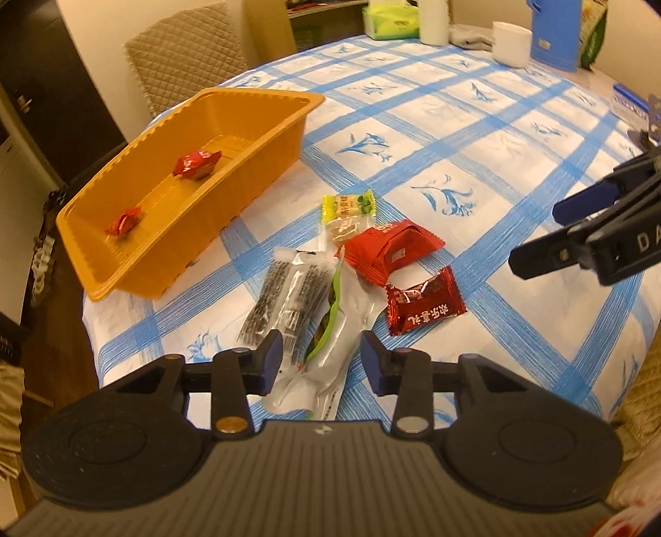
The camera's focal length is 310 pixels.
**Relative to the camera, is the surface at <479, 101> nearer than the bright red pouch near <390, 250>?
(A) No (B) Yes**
A

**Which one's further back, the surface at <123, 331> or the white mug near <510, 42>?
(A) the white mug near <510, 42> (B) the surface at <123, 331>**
A

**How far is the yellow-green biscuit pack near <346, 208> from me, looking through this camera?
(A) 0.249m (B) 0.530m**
A

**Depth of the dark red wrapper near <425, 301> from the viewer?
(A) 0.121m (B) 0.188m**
B

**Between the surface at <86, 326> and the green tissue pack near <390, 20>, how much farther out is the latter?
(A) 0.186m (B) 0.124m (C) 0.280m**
C

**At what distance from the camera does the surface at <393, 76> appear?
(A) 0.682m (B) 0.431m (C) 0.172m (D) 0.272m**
B

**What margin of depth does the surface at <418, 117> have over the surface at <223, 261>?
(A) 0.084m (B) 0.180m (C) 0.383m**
A

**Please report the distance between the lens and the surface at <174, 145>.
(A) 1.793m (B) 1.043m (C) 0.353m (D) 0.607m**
C

